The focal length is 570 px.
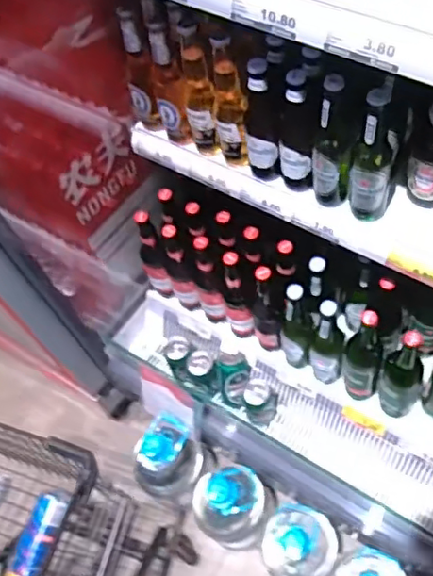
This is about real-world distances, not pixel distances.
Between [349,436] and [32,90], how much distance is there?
1.011 m

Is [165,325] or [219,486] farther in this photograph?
[165,325]

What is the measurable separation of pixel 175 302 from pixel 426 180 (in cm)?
72.0

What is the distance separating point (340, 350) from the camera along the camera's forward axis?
3.648 feet

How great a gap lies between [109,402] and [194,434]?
36.9 centimetres

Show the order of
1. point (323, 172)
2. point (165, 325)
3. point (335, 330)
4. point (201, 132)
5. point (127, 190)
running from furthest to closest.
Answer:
1. point (165, 325)
2. point (127, 190)
3. point (335, 330)
4. point (201, 132)
5. point (323, 172)

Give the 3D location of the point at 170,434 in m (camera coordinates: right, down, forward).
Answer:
(-0.100, 0.334, 1.335)

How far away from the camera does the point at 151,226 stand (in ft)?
4.067

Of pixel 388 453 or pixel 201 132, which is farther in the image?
pixel 388 453

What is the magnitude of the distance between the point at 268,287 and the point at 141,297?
0.405 m

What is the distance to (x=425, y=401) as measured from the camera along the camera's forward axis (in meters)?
1.123

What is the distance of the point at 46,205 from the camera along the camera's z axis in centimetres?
144.6

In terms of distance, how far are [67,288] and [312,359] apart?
2.167ft

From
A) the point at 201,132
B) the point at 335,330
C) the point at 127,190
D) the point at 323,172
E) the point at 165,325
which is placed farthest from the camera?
the point at 165,325

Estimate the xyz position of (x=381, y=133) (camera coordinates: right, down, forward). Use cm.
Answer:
(22.5, -21.0, 75.0)

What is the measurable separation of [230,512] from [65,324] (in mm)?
545

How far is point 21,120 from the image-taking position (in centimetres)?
138.9

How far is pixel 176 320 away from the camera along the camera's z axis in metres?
1.384

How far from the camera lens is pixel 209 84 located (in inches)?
35.70

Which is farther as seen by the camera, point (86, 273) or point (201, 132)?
point (86, 273)

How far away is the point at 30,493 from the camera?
3.963 feet

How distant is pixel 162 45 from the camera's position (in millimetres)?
889

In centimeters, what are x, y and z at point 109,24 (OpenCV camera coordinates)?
(-17.2, -43.5, 95.7)
